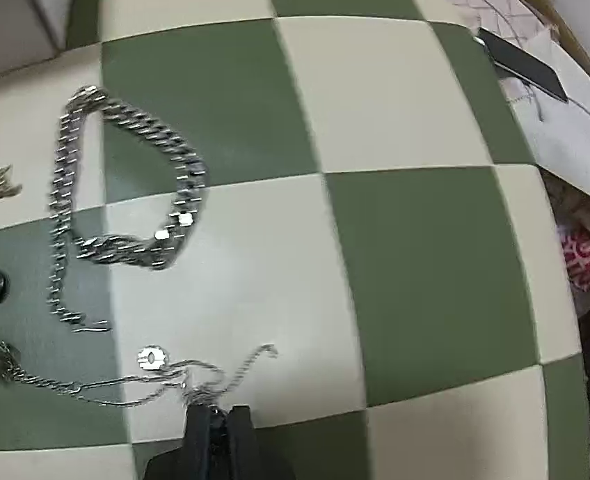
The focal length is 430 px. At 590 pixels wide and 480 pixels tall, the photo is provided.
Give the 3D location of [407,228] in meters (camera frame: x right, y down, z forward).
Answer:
(0.039, -0.005, 0.146)

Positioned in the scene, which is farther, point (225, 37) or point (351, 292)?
point (225, 37)

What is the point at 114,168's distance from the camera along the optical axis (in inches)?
5.43

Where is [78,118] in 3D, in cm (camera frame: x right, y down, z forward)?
(-7.8, -4.8, 14.2)

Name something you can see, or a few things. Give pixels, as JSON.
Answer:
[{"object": "thin necklace", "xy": [110, 386]}]

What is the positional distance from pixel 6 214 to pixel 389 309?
136mm

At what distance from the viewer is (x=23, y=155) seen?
13.5cm

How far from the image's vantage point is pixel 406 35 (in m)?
0.177

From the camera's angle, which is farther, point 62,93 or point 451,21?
point 451,21

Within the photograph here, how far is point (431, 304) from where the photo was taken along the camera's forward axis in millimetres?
139

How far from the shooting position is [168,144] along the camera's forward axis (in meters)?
0.142

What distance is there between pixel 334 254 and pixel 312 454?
0.063 metres

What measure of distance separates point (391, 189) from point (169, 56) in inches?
3.90

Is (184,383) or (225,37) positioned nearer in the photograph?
(184,383)

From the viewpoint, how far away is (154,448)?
0.113 meters

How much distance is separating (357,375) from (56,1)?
186 mm

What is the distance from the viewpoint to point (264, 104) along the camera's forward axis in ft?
0.503

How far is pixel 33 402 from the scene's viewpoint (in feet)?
0.362
